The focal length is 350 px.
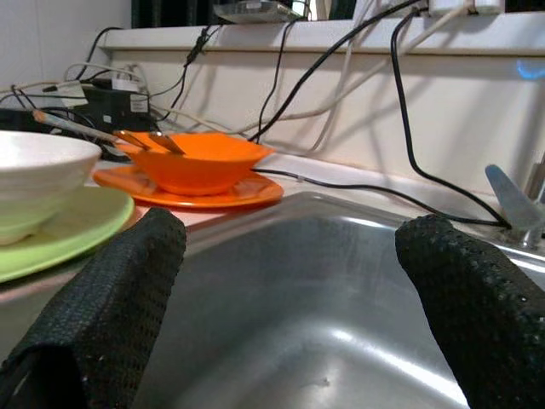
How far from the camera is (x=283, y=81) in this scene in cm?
57.8

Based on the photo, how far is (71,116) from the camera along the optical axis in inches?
26.96

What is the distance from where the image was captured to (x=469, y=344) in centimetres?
7.2

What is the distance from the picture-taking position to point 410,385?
39.3cm

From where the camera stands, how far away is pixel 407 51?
1.356 feet

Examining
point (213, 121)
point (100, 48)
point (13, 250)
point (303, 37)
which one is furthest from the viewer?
point (100, 48)

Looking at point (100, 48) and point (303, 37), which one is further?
point (100, 48)

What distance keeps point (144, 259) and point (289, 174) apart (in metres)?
0.490

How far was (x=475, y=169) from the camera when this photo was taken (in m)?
0.439

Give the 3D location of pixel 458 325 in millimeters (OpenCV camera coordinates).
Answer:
(41, 27, 75)

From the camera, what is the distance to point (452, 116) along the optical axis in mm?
443

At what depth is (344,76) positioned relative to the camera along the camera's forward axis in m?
0.509

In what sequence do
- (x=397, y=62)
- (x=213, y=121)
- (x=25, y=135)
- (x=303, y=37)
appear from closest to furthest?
1. (x=25, y=135)
2. (x=397, y=62)
3. (x=303, y=37)
4. (x=213, y=121)

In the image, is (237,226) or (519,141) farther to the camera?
(519,141)

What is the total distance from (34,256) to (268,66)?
0.484 metres

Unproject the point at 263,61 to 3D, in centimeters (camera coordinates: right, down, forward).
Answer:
(-1.7, -24.4, 59.8)

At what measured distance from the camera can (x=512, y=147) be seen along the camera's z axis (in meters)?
0.413

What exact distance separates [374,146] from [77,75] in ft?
2.281

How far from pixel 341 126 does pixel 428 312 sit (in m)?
0.475

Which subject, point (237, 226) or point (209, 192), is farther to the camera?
point (209, 192)

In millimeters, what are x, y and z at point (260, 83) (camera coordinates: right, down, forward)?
(-23, -210, 608)

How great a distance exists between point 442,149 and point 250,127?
302 millimetres

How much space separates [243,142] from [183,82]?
0.952ft
